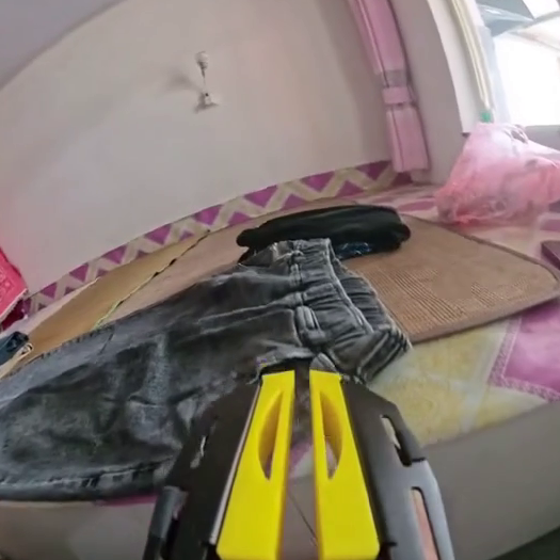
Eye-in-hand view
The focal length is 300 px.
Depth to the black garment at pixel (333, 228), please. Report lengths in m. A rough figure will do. 1.13
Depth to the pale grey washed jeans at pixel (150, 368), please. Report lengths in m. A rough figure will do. 0.62
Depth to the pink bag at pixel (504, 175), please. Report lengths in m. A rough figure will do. 1.09
